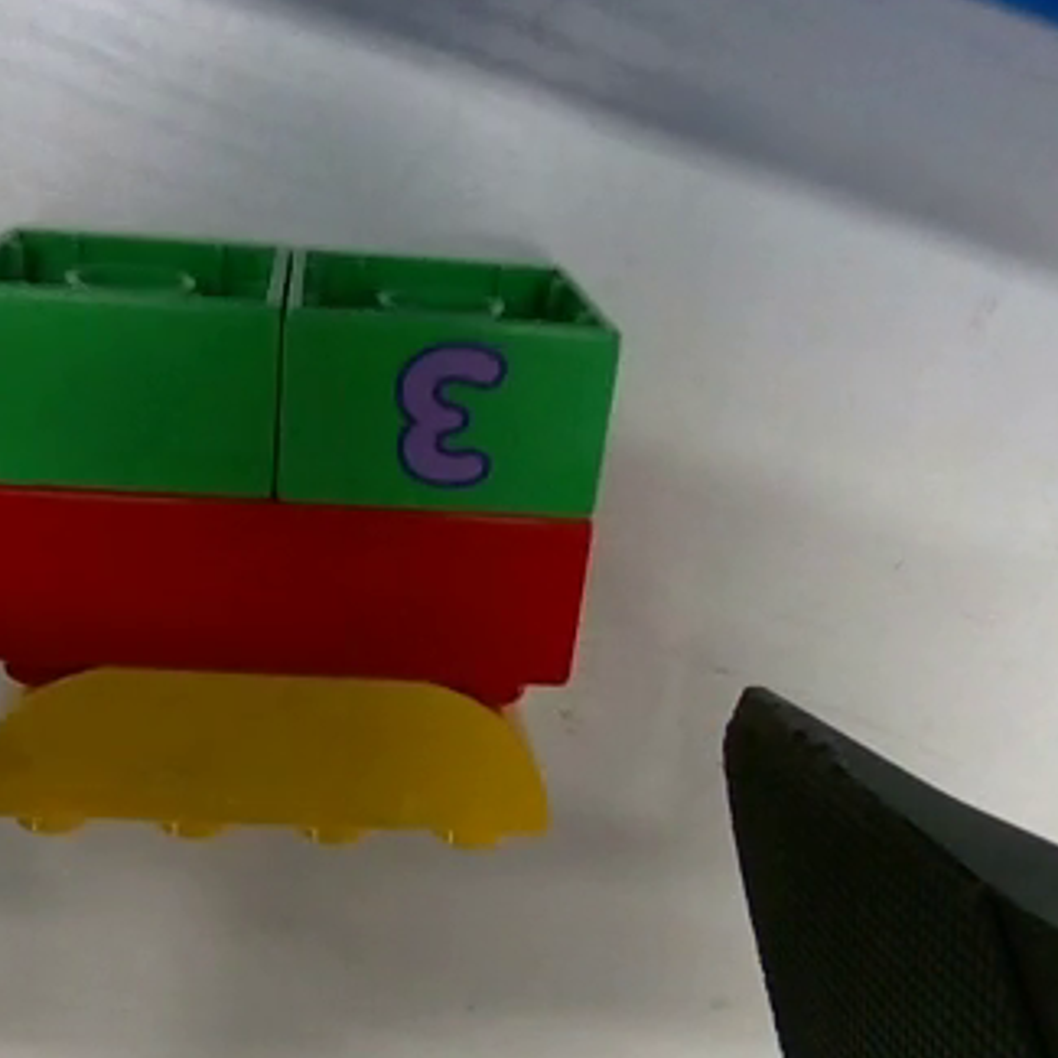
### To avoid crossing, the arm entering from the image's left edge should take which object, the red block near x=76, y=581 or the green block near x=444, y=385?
the red block

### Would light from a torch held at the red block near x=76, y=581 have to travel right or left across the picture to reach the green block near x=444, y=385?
right

